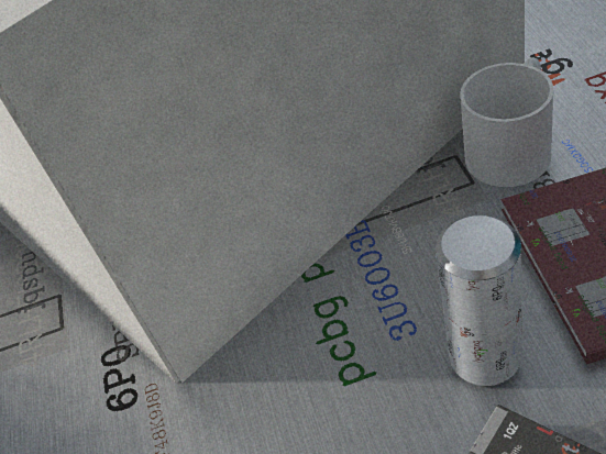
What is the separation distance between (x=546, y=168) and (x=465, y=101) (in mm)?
94

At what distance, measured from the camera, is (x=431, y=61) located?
68.2cm

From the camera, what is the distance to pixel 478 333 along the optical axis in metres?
0.529

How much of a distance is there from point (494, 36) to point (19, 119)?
0.457 metres

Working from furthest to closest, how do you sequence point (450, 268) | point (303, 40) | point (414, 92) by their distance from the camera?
point (414, 92) > point (303, 40) > point (450, 268)

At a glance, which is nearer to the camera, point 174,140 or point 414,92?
point 174,140

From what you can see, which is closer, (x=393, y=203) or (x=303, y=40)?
(x=303, y=40)

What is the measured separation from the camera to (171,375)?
2.076 feet

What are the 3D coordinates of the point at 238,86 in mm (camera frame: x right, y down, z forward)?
(-43, -94, 539)

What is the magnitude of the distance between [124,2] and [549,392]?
0.386 m

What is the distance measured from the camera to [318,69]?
587 mm

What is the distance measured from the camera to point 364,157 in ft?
2.220

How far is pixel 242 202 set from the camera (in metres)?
0.594

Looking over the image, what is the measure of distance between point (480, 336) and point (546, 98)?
0.851 ft

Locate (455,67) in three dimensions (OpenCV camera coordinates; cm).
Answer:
(13.6, -14.2, 71.3)

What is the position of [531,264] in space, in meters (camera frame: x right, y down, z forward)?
(0.185, 0.030, 0.644)

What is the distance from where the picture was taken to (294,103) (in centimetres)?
58.5

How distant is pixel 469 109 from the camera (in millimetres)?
670

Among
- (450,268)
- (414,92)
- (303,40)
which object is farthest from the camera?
(414,92)

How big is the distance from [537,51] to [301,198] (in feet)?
1.117

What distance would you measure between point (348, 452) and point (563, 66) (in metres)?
0.455

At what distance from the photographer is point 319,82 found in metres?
0.595

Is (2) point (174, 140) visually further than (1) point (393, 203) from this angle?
No
